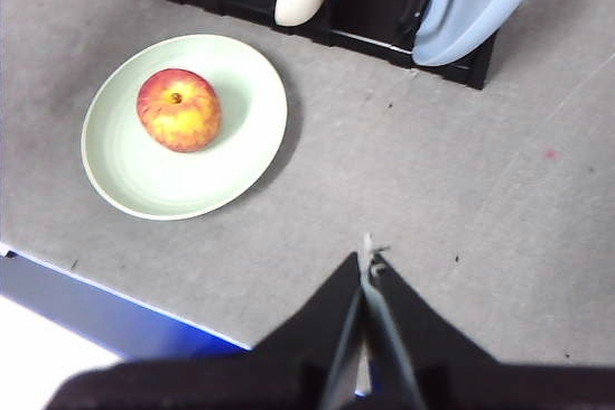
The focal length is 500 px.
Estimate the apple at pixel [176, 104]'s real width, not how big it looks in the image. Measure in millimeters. 76mm
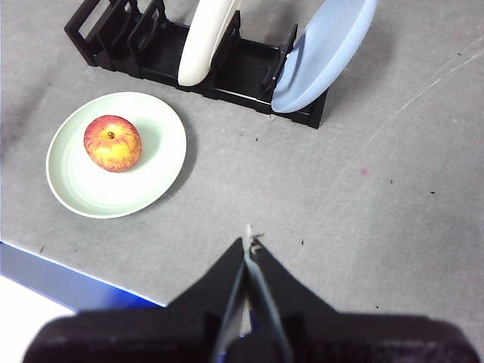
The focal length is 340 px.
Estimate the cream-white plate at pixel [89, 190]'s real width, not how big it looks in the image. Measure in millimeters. 197mm
